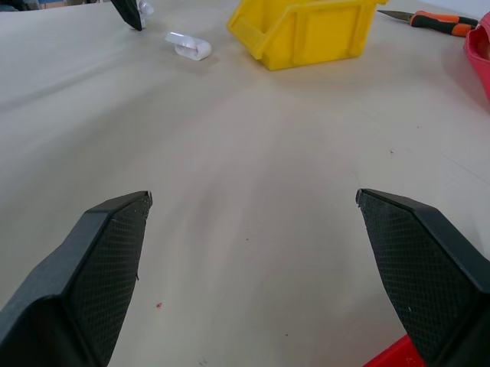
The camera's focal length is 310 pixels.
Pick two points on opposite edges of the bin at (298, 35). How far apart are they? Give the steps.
Real size: about 17.6 cm
Edges: (234, 35), (367, 35)
Apparent size = 367 - 234 = 133 px
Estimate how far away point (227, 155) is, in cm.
27.3
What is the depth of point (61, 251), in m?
0.063
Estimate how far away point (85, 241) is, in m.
0.065
